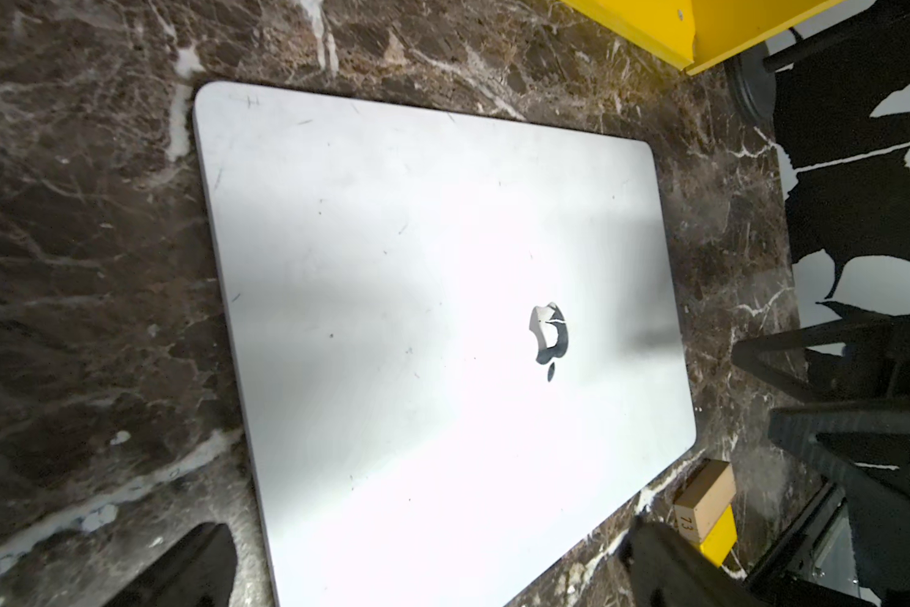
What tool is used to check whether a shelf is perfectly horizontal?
A spirit level

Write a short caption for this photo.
Scratched silver laptop on brown marble

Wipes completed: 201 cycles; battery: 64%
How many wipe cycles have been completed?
201 wipe cycles have been completed.

Distance from the jaw tips to the laptop lid at pixel x=411, y=281 along the approach axis?
10 cm

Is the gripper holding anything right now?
No, it doesn't appear to be holding anything.

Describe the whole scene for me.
A closed silver laptop with an Apple logo and a few scratches lies on a dark brown marble-patterned surface with white veins. Parts of yellow objects show at the top and lower right, the lower one beside a small tan block. Black equipment and a black-and-white leaf-like pattern are along the right side.

